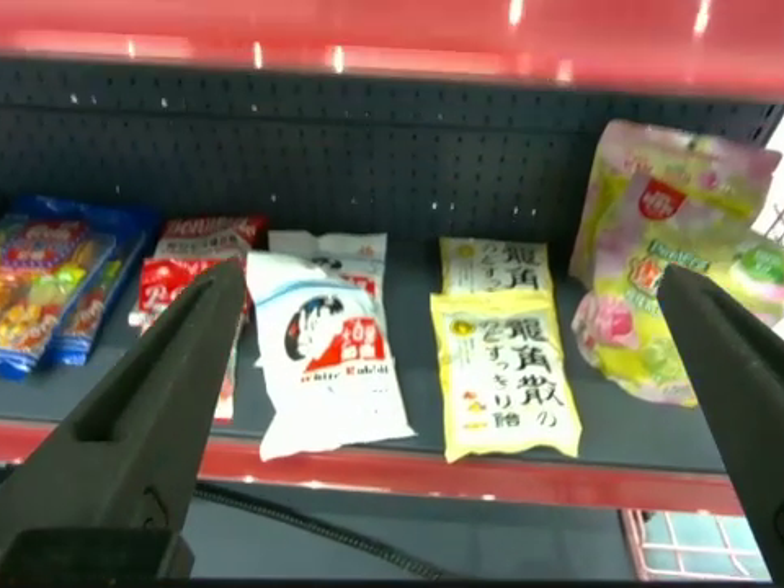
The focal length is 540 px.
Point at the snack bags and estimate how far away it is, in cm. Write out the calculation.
Pixel: (507, 368)
Endpoints: (442, 381), (563, 369)
Apparent size = √((563 - 442)² + (381 - 369)²) = 122 px
Physical size ≈ 12.3 cm
Distance = focal length · physical size / apparent size = 540 · 12.3 / 122 = 54.4 cm
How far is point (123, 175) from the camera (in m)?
0.628
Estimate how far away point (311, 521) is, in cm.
79.1
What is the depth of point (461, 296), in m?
0.601
